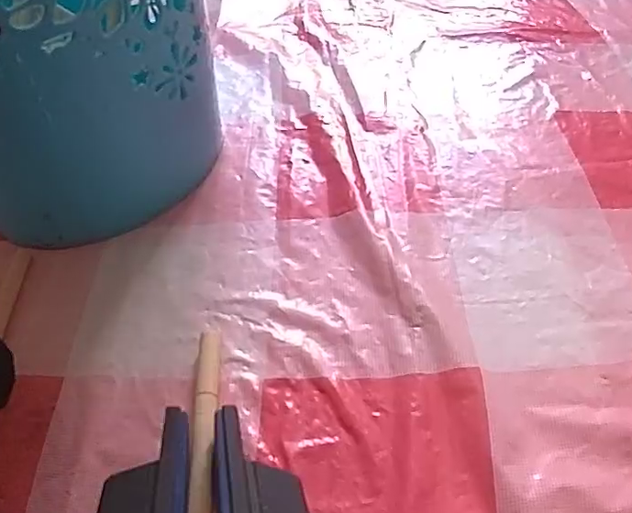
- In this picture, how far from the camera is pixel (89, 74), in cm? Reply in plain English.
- The distance between the lens and pixel (89, 74) is 13.6 centimeters.
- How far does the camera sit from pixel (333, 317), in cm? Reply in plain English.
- The camera is separated from pixel (333, 317) by 15.1 centimeters.
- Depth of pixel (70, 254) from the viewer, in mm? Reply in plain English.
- Seen from the camera, pixel (70, 254) lies at a depth of 175 millimeters.
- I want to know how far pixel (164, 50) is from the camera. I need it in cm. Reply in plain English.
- Seen from the camera, pixel (164, 50) lies at a depth of 15.0 centimeters.
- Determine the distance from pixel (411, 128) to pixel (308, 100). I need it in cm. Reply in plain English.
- From pixel (411, 128) to pixel (308, 100) it is 4.4 centimeters.
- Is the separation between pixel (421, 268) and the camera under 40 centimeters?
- Yes
